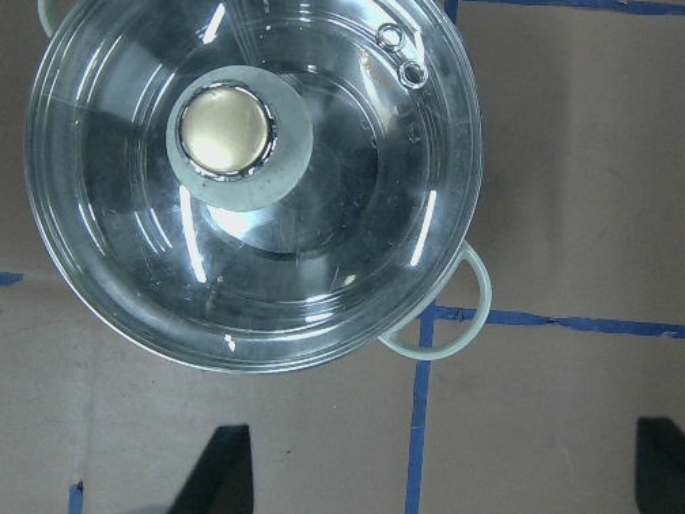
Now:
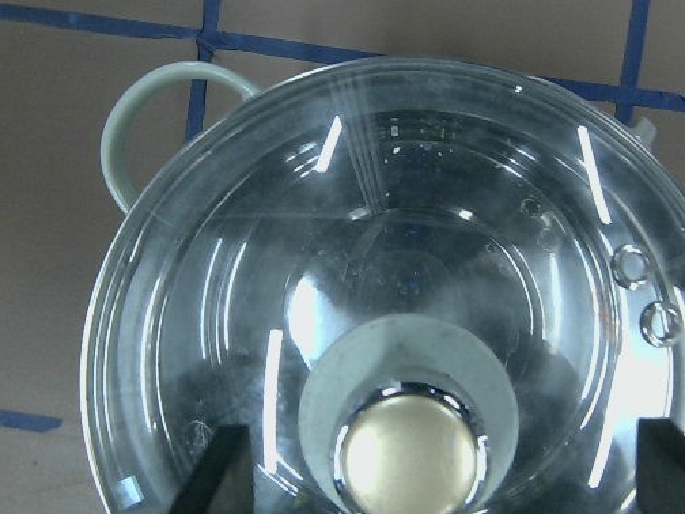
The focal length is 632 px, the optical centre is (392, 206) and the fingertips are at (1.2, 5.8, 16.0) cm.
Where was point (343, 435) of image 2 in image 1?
[184, 113]
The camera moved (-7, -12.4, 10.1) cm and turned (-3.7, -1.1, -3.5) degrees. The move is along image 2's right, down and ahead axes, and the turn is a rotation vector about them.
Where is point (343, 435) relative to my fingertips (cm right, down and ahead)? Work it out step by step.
In image 1: (184, 113)
Lens distortion: small
Without the rotation = (184, 113) rotated by (3.7, 1.1, 3.5) degrees = (202, 59)
Parallax in y = 59 - 435 = -376 px
Pixels from centre = 59 - 206 = -147 px
Depth = (focal length * move down - pixels from centre * move ahead) / parallax = (632 * (-12.4) - (-147) * 10.1) / (-376) = (-7836.8 - (-1484.7)) / (-376) = -6352.1 / (-376) = 16.9 cm
Right of the camera = (x - centre x) * depth / focal length = (343 - 392) * 16.9 / 632 = -1.3 cm
Down from the camera = (y - centre y) * depth / focal length = (435 - 206) * 16.9 / 632 = 6.1 cm
From the fingertips = (right, down, depth) - fingertips = (-1.3, 6.1, 16.9) - (1.2, 5.8, 16.0) = (-2.5, 0.3, 0.9) cm
Between the fingers? maybe
